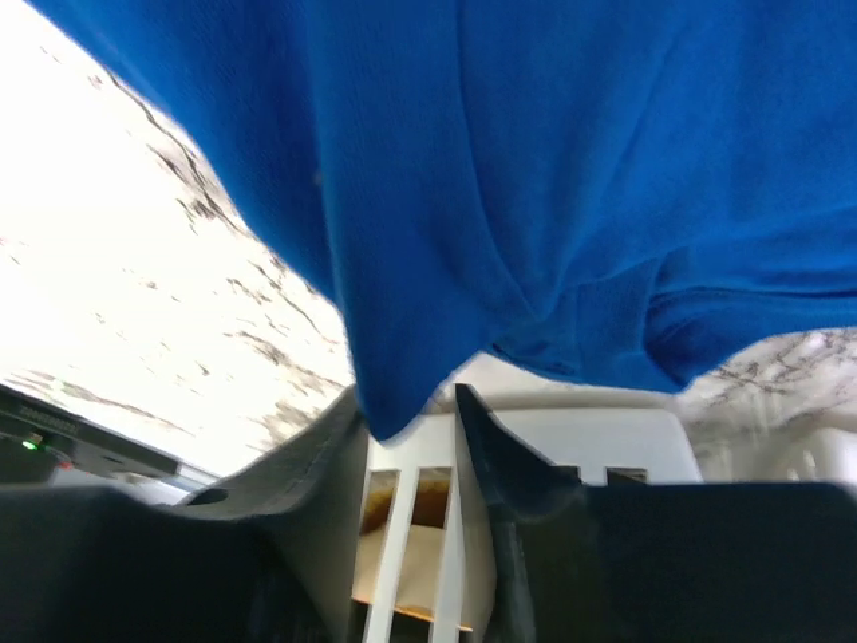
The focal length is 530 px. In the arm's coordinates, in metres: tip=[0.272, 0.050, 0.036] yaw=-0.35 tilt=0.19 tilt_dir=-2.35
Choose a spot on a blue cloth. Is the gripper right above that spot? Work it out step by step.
Blue cloth: pixel (587, 190)
Where the gripper would land: (417, 324)
Gap right in the picture ~ 0.033 m
Gap up in the picture ~ 0.070 m
Picture right, in the arm's axes = (cos(yaw), sin(yaw)) = (cos(-0.35), sin(-0.35)) = (0.939, -0.343)
Picture up, in the arm's axes = (-sin(yaw), cos(yaw)) = (0.343, 0.939)
Move = gap right * picture right + gap up * picture up = 0.033 * (0.939, -0.343) + 0.070 * (0.343, 0.939) = (0.055, 0.054) m
Goal = tip + move = (0.272, 0.050) + (0.055, 0.054) = (0.327, 0.104) m
Length of the move = sqrt(0.055**2 + 0.054**2) = 0.077 m
Lined up (within 0.02 m)? 0.077 >= 0.02, so no
